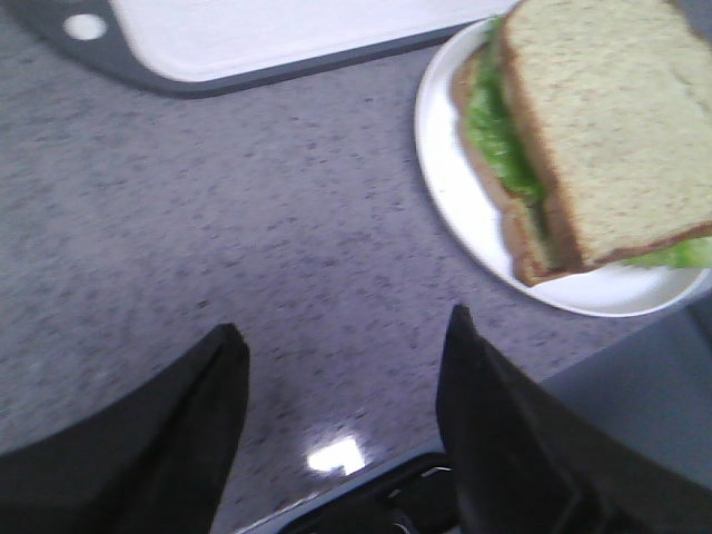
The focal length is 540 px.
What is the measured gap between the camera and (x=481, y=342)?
109mm

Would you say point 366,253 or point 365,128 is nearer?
point 366,253

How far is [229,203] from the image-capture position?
271 mm

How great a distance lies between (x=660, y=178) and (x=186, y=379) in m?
0.240

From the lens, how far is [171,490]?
0.082 m

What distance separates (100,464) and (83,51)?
261 millimetres

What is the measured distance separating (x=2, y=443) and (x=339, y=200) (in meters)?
0.180

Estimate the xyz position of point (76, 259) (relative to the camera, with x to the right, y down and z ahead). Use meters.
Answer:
(-0.126, 0.008, 0.247)

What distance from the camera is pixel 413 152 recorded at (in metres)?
0.303

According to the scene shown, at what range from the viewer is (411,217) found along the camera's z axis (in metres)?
0.290

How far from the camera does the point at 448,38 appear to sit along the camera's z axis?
0.331 metres

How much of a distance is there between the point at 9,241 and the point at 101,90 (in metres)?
0.086

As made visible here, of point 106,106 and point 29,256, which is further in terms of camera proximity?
point 106,106

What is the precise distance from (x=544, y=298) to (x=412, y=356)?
0.072m

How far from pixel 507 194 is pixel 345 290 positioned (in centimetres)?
9.9

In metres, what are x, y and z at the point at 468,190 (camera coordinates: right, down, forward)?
(0.061, -0.028, 0.299)

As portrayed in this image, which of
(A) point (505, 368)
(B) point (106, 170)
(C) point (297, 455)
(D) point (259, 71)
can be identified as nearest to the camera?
(A) point (505, 368)

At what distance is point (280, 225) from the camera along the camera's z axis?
273mm

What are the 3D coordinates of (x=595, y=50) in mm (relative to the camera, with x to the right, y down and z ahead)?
(117, -94, 271)

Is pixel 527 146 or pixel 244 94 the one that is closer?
pixel 527 146

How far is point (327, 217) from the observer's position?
0.918 feet

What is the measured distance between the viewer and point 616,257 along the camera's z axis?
249 millimetres

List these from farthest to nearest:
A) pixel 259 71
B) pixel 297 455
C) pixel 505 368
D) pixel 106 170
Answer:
1. pixel 259 71
2. pixel 106 170
3. pixel 297 455
4. pixel 505 368
